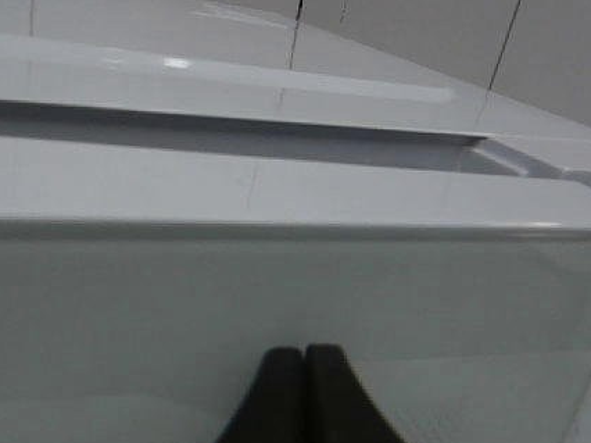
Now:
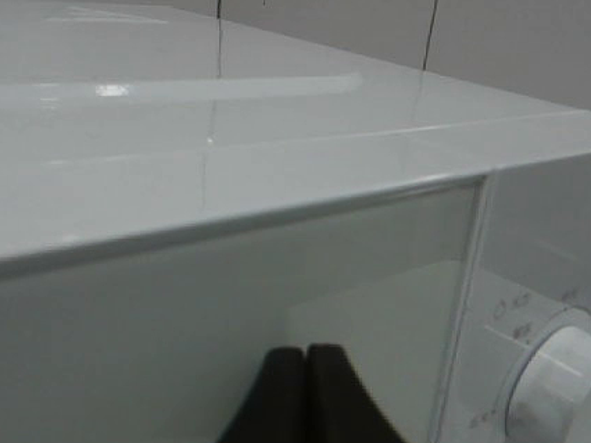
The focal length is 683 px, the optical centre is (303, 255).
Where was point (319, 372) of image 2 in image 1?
on the gripper
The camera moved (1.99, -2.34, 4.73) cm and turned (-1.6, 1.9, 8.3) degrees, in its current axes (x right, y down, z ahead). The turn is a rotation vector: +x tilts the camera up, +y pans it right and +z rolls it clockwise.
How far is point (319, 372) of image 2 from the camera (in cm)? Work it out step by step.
In image 1: it moves with the camera, so can't triangulate
Depth ≈ 10.6 cm
